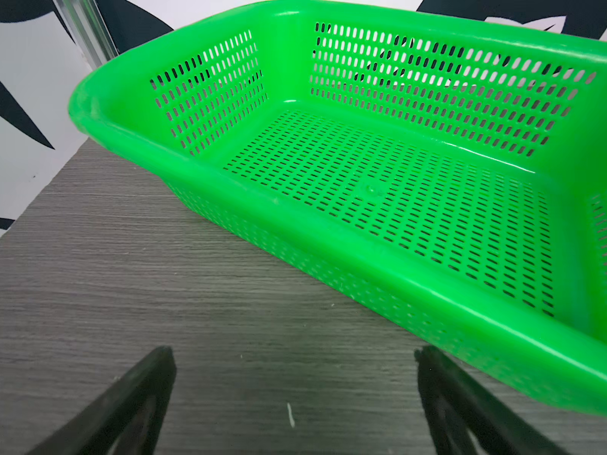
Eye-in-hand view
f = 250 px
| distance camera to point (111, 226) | 20.5 centimeters. |
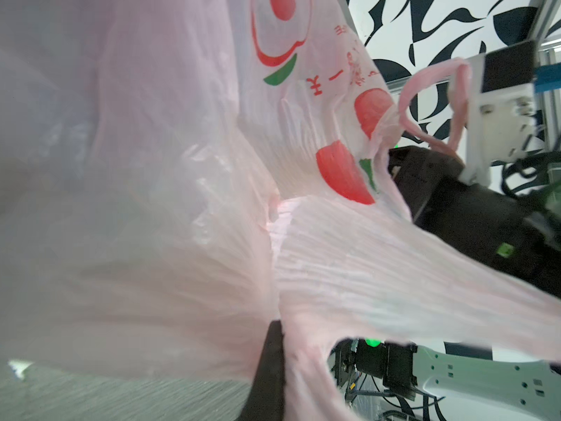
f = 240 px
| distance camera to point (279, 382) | 6.6 centimeters. |
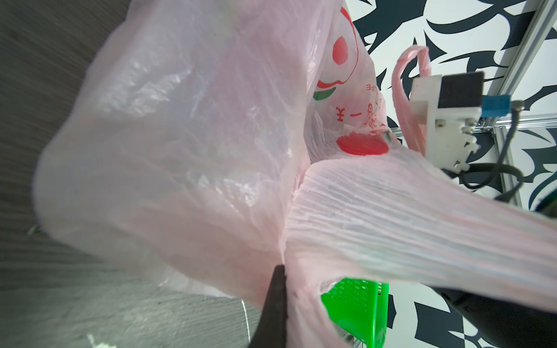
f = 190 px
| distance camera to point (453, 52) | 60.3 centimeters. |
